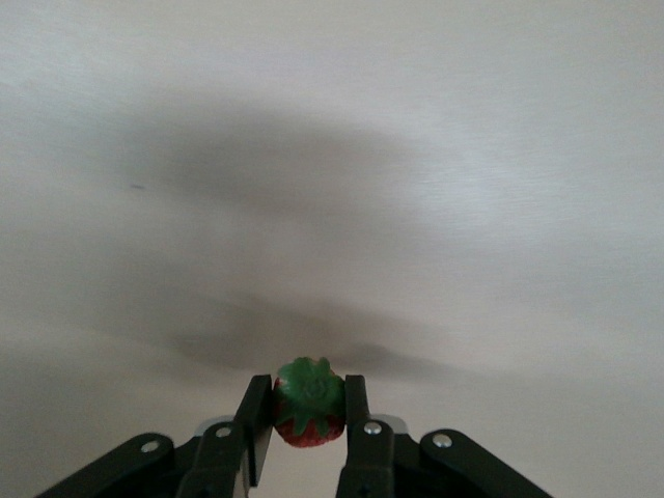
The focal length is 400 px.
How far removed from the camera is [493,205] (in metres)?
0.18

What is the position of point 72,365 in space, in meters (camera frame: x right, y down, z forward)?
(-0.135, 0.059, 0.204)

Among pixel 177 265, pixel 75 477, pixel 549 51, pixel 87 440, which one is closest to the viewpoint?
pixel 75 477

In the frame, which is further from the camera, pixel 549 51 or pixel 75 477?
pixel 549 51

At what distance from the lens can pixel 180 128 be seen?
0.579 ft

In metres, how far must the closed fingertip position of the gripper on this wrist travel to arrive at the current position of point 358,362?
0.04

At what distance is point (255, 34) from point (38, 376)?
0.659ft

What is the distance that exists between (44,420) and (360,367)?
171 mm

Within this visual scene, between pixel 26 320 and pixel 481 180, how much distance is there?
23.1 cm

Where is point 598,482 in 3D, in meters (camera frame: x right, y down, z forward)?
(0.136, 0.120, 0.206)

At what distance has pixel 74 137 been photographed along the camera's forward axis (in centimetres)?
18.0

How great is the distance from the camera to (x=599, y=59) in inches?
6.40

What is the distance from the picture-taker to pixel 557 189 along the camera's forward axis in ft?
0.57

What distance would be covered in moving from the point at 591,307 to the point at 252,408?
0.523 feet

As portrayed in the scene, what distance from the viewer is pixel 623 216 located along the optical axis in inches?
6.95

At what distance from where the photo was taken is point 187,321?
19.6cm

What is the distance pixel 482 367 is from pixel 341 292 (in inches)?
3.10

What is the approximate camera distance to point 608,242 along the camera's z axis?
0.18m

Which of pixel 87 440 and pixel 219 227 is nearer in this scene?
pixel 219 227

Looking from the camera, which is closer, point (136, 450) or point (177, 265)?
point (136, 450)

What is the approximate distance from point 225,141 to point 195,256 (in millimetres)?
55

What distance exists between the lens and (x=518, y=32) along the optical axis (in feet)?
0.53

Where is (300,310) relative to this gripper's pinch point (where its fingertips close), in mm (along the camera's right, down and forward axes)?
(-6, -31, 29)

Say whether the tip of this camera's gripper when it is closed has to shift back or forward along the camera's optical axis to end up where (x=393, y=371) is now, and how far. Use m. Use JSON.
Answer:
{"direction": "forward", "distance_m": 0.034}

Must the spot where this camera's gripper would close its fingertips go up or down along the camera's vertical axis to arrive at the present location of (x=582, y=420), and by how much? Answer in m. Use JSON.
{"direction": "down", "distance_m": 0.025}

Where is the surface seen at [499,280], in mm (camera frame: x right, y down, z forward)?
(76, 14, 186)

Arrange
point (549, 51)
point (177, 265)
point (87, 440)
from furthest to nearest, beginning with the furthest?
1. point (87, 440)
2. point (177, 265)
3. point (549, 51)
